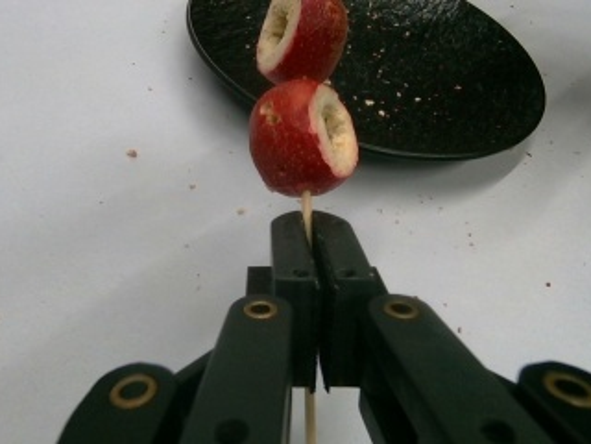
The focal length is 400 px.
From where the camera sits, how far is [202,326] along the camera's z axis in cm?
13.5

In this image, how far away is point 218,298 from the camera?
14.3 centimetres

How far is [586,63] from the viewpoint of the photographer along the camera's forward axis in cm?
32.1

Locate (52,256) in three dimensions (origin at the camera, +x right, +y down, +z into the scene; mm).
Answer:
(-88, 12, 138)

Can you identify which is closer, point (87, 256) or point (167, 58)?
point (87, 256)

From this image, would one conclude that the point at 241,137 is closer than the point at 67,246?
No

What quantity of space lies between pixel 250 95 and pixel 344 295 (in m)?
0.128

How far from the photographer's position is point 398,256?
6.74 inches

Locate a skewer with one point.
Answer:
[305, 204]

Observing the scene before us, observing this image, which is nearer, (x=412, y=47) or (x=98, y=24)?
(x=98, y=24)

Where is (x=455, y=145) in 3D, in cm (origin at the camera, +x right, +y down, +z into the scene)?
(7.4, -3.6, 19.2)

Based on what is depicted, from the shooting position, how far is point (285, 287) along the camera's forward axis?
7.8 cm

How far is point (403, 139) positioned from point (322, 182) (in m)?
0.113

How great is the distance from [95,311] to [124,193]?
5.2 centimetres

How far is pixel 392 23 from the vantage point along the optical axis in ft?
0.915

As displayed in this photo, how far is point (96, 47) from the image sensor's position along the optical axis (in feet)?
0.707

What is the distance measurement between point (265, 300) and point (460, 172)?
17.0 cm

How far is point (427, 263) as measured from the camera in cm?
17.2
